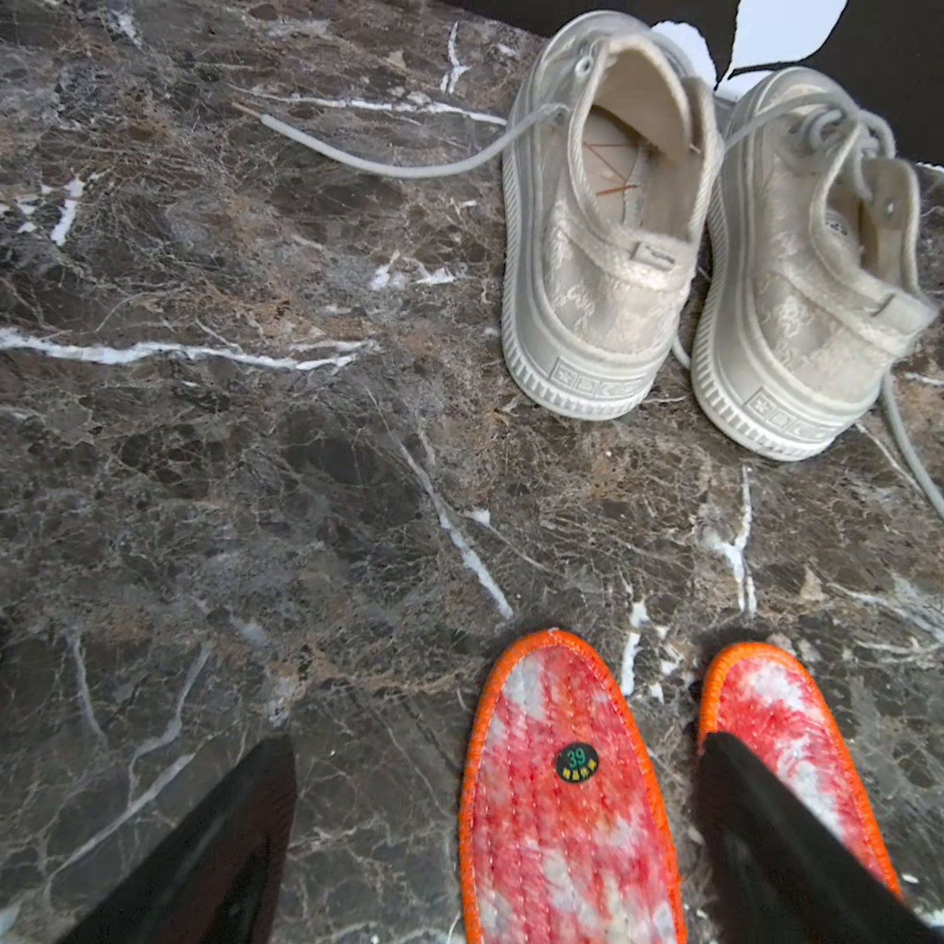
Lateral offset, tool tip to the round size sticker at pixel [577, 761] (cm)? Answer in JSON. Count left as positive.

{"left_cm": -3.2}

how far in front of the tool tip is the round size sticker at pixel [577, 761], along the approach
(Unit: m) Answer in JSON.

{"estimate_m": 0.064}

